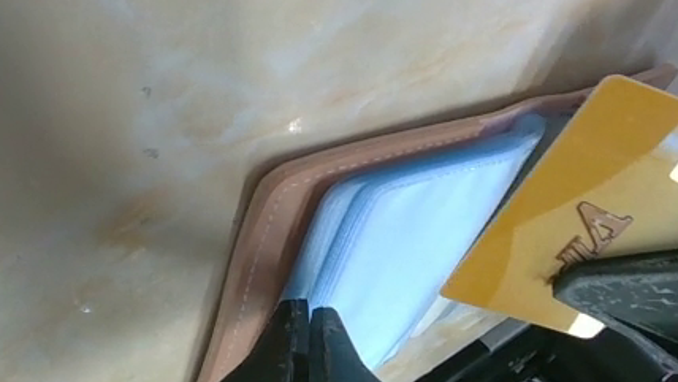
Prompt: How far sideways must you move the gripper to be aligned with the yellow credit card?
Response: 0.085 m to the right

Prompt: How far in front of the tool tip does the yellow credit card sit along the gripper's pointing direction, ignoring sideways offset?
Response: 0.037 m

